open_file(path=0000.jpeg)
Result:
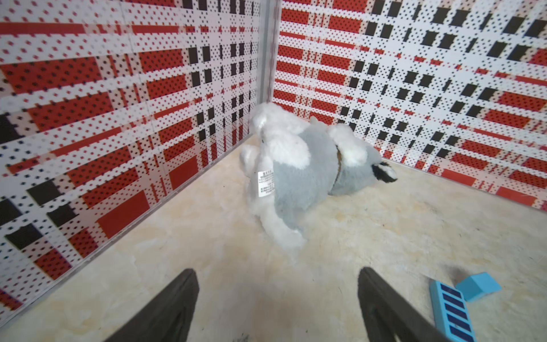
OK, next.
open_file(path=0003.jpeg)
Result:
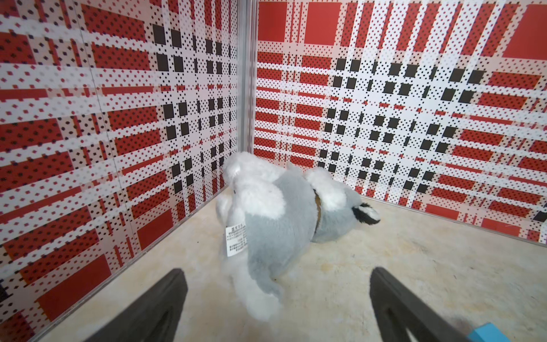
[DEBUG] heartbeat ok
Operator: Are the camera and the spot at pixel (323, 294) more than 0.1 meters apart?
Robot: yes
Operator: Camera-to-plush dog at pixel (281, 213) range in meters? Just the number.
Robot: 0.221
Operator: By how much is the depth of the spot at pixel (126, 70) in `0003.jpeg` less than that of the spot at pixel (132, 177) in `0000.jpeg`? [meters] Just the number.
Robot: 0.037
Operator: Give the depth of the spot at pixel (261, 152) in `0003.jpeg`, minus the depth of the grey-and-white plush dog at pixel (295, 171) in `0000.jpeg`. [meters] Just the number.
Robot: 0.353
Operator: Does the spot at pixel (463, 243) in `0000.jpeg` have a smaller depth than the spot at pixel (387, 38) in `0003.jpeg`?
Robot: yes
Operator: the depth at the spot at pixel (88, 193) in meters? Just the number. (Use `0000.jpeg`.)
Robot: 0.236
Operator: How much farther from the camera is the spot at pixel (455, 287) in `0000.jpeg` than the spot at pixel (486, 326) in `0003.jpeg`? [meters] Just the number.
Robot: 0.038
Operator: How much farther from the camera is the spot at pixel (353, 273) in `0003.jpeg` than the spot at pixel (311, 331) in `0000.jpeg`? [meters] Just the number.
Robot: 0.088
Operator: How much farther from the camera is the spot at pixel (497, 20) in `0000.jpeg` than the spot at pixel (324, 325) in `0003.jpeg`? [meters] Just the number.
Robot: 0.113
